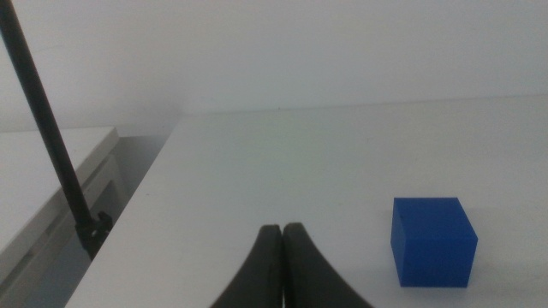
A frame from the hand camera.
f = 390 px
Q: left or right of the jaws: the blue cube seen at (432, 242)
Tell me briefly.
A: Looks like right.
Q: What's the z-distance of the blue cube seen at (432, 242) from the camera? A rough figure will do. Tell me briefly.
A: I'd say 11 inches.
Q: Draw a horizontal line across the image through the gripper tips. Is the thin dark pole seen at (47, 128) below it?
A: No.
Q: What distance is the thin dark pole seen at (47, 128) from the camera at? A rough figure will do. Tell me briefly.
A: Estimated at 16 inches.
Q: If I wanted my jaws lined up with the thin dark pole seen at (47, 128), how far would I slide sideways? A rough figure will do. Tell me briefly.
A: About 9 inches left.
